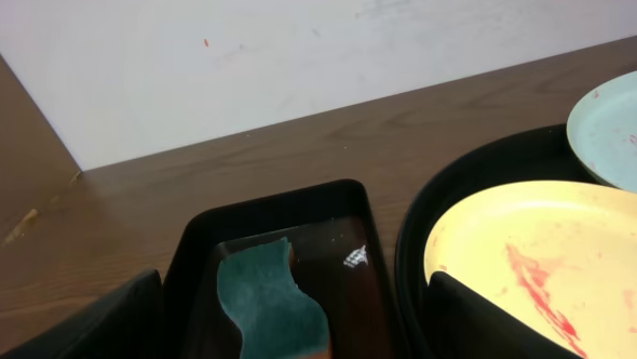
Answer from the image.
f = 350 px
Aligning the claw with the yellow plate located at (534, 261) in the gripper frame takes 0.18 m to the right and 0.11 m down.
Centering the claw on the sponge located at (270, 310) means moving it 0.02 m to the left and 0.14 m down.
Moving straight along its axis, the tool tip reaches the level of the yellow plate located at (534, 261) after 0.13 m.
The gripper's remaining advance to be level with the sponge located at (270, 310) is 0.12 m.
